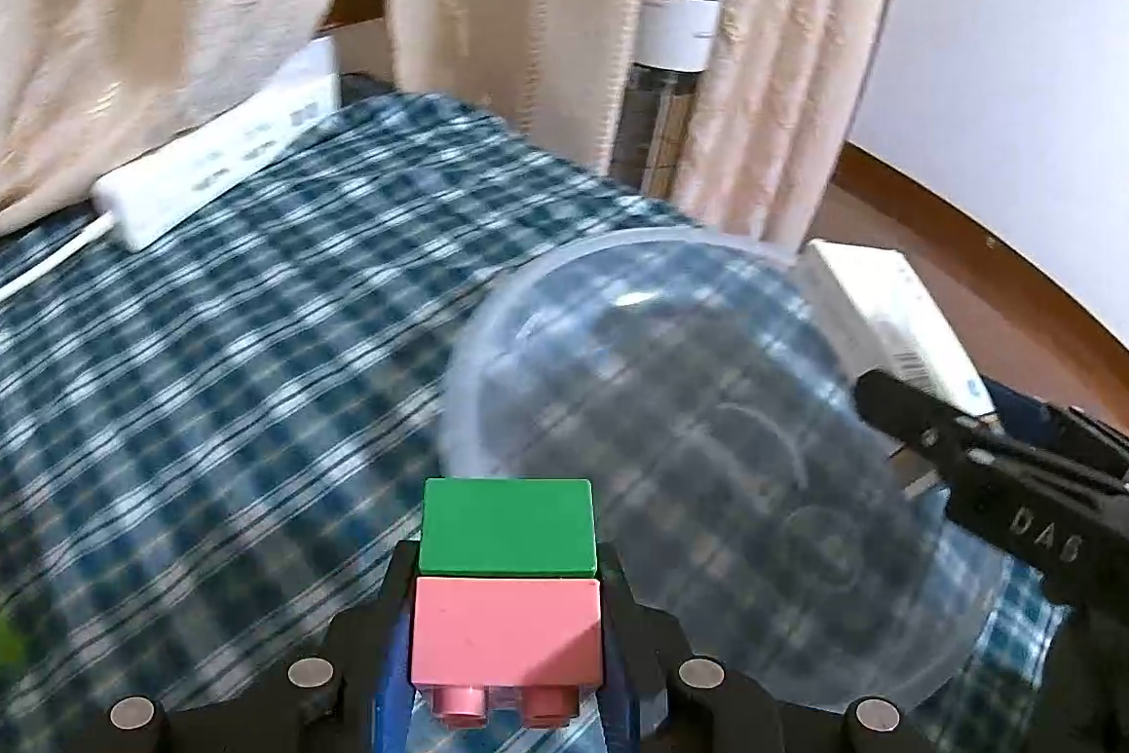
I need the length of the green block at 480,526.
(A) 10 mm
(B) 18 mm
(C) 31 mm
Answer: C
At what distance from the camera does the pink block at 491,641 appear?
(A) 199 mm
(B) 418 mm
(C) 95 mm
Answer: C
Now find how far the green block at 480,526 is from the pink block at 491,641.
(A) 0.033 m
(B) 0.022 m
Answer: B
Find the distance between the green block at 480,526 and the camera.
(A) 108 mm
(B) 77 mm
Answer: A
